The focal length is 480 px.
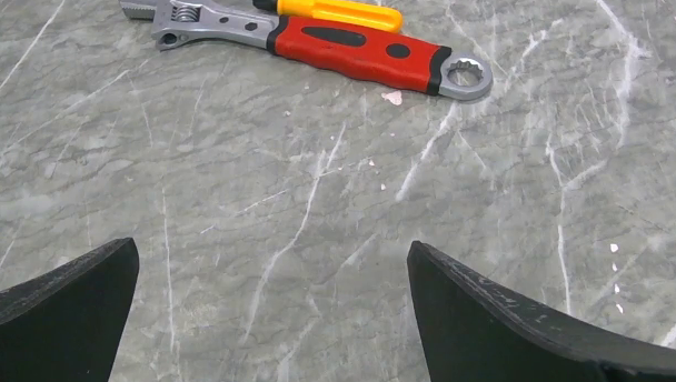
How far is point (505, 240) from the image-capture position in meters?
0.24

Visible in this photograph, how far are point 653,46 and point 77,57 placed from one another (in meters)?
0.37

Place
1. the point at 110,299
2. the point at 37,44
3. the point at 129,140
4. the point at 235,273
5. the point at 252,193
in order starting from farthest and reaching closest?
the point at 37,44 > the point at 129,140 > the point at 252,193 > the point at 235,273 > the point at 110,299

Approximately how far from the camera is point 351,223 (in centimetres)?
24.7

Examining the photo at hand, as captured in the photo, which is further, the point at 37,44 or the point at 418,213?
the point at 37,44

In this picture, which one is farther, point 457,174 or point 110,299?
point 457,174

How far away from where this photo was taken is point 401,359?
8.37 inches

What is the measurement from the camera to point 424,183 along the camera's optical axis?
0.845 ft

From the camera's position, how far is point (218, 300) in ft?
0.74

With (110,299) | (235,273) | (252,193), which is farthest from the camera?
(252,193)

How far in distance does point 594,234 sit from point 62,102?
314mm

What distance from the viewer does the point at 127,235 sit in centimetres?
24.5

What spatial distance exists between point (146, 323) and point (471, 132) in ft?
0.65

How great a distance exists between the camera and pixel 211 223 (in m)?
0.25

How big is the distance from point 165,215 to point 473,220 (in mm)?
160

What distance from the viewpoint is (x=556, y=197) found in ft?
0.83

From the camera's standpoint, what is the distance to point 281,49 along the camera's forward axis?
0.977 feet

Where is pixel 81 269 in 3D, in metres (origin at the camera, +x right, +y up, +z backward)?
(-0.061, -0.019, -0.109)

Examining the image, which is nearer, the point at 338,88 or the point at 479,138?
the point at 479,138

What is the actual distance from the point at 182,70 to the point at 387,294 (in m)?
0.19

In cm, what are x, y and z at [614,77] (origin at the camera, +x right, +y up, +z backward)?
(15.7, 6.5, -29.1)

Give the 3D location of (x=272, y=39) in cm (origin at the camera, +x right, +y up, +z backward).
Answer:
(-4.1, 9.5, -29.8)

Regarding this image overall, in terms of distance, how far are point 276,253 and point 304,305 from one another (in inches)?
1.20
